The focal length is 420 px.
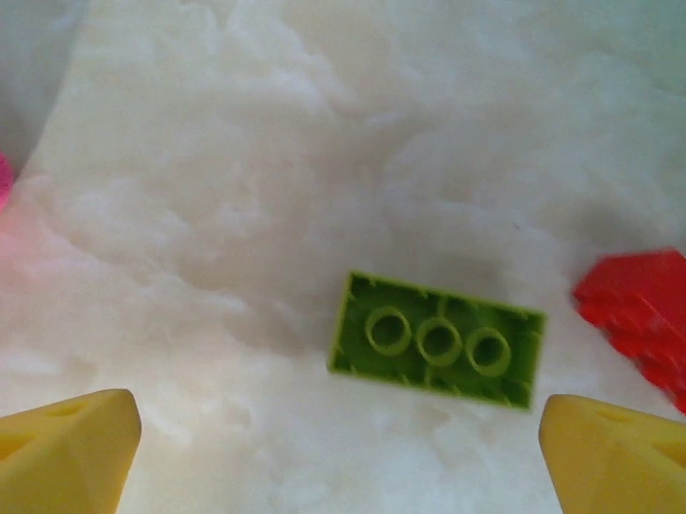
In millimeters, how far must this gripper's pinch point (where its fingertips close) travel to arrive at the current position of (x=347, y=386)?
54

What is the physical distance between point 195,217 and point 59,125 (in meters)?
0.057

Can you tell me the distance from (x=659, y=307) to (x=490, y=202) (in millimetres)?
61

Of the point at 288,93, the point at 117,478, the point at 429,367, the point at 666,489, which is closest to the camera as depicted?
the point at 666,489

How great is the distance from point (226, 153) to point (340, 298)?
6.5 cm

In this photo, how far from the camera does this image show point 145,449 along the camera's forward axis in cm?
14.1

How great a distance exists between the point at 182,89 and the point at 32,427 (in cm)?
11.9

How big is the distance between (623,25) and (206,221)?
17.7 centimetres

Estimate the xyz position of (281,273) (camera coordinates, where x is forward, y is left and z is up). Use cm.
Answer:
(14.8, 1.9, -0.5)

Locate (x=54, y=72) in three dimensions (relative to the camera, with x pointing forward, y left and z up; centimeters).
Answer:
(14.7, 9.9, 6.6)

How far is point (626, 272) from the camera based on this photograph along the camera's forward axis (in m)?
0.137

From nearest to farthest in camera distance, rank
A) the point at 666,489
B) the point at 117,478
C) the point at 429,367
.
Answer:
the point at 666,489
the point at 117,478
the point at 429,367

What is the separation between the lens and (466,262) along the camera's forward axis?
0.501 ft

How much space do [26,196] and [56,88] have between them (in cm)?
4.0

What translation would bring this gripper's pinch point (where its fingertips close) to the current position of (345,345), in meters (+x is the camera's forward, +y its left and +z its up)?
(0.034, -0.002, 0.009)

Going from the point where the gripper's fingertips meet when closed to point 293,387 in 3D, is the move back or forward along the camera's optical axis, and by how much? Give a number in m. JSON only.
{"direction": "forward", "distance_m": 0.052}

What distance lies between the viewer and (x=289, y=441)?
0.144m

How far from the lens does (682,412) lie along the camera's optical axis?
0.149 metres

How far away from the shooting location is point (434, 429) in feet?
0.486

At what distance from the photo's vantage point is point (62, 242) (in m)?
0.143

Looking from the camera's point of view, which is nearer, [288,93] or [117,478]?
[117,478]

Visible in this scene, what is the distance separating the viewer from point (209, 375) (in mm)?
144

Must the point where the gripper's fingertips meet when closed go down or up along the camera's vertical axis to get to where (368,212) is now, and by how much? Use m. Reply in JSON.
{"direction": "up", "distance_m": 0.051}

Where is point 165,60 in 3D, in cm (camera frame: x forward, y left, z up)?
(15.0, 6.1, 7.2)

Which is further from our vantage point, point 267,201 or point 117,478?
point 267,201

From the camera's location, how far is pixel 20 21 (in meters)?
0.147

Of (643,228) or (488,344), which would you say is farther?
(643,228)
